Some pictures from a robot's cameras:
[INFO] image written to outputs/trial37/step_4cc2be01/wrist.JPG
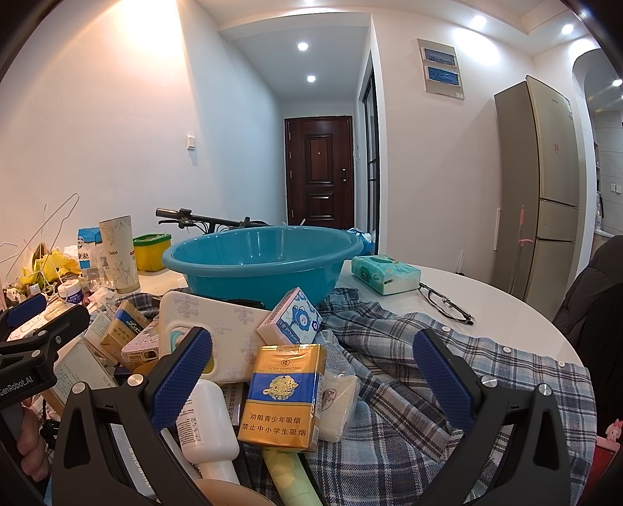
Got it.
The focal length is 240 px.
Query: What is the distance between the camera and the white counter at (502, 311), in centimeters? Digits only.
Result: 30.5
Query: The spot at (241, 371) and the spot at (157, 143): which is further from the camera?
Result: spot at (157, 143)
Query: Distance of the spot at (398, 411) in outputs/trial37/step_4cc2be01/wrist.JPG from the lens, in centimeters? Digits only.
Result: 16.5
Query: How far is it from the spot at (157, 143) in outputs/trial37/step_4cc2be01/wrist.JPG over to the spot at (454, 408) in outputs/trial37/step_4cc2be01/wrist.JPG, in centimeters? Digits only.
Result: 138.7
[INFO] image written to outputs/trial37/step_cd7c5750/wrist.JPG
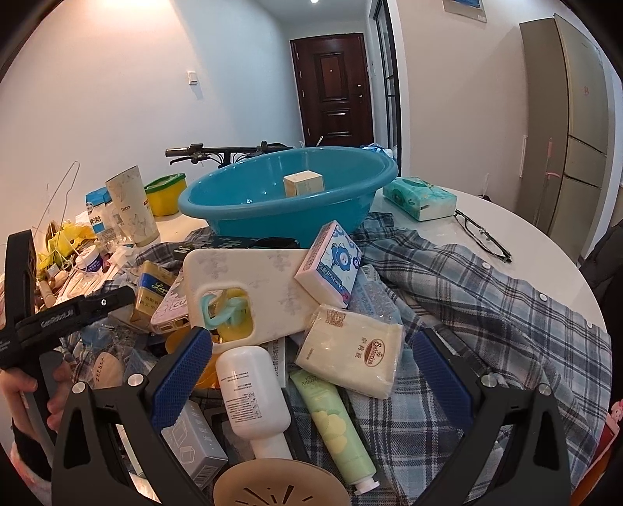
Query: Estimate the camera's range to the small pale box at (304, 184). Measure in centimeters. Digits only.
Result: 40.4
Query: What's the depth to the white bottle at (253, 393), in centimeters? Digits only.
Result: 12.1
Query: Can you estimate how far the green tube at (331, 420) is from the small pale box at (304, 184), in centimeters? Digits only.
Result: 36.3
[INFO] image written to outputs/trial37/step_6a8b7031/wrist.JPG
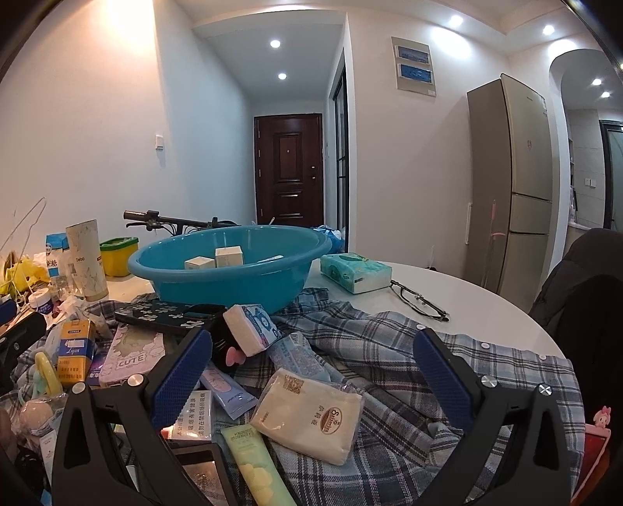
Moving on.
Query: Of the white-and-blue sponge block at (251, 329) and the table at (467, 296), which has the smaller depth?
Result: white-and-blue sponge block
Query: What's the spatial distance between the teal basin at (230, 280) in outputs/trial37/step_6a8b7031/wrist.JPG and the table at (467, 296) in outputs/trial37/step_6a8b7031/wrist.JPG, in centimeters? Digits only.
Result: 39.9
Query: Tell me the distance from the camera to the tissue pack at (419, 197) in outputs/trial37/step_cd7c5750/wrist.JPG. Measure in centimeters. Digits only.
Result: 34.6
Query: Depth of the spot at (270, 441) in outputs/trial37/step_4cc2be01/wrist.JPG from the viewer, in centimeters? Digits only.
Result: 11.7
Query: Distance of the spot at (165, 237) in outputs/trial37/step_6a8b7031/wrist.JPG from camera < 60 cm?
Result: no
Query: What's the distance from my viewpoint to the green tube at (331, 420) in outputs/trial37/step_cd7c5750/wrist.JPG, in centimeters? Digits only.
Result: 13.6
